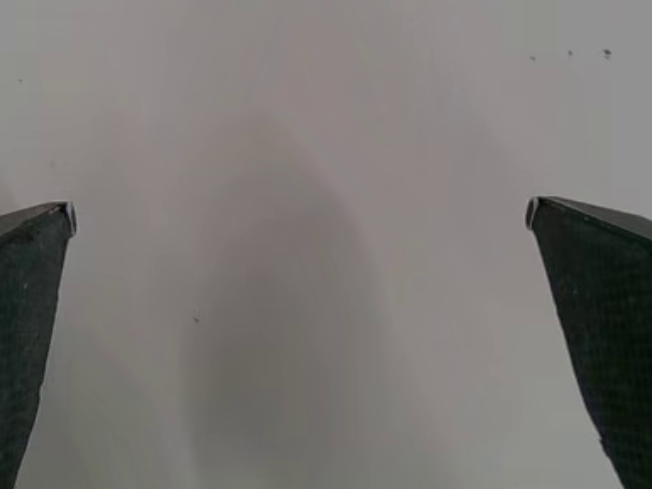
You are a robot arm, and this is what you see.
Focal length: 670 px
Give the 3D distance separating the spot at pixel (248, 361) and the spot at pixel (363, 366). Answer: approx 0.023 m
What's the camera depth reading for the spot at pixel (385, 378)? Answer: Looks like 0.132 m.
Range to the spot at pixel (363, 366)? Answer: Approximately 0.132 m.
